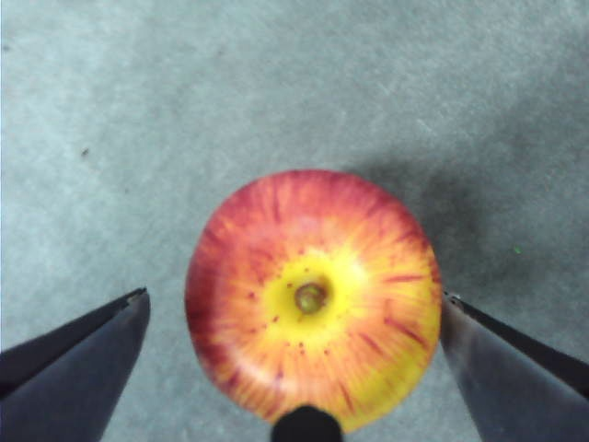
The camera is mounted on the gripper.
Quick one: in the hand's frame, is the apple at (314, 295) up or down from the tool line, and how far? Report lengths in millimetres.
23 mm up.
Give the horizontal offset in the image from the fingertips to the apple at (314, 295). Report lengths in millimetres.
3 mm to the right.
